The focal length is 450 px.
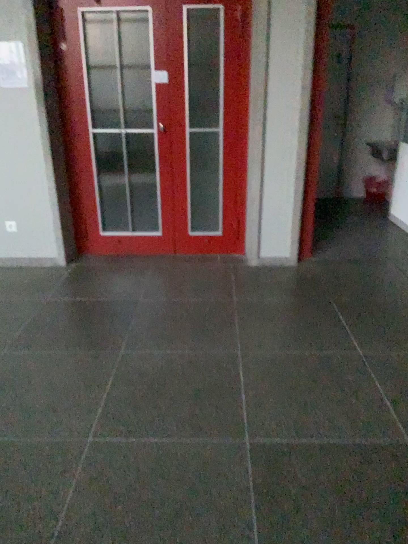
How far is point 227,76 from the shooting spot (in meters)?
3.51

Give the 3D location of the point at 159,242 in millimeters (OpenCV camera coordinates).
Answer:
(-392, -213, 4055)

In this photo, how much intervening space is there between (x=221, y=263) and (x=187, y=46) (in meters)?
1.73

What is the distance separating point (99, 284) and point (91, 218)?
0.82 meters

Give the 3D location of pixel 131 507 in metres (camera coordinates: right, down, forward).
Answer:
(-0.25, 0.86, 1.61)

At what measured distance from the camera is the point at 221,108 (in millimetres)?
3617

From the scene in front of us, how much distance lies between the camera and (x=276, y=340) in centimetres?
266

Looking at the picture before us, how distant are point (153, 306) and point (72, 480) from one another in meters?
1.47

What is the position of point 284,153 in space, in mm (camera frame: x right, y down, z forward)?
(636, -881, 3529)

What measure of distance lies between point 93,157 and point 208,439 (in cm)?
267

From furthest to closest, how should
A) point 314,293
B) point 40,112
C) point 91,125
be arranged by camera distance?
point 91,125, point 40,112, point 314,293

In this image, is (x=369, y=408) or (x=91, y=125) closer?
(x=369, y=408)

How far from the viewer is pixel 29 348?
2.59m

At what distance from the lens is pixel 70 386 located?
2258 millimetres

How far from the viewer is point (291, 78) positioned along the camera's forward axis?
131 inches

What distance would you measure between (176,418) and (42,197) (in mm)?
2392

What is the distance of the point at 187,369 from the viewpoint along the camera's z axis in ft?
7.84

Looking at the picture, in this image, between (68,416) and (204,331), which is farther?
(204,331)

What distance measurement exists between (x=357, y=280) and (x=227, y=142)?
4.93 feet

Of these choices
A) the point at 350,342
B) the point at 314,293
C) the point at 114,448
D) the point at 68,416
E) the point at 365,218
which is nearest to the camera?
the point at 114,448

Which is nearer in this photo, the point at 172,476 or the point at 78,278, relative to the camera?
the point at 172,476

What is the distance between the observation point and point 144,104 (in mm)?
3643

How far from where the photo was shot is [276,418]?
2.04m
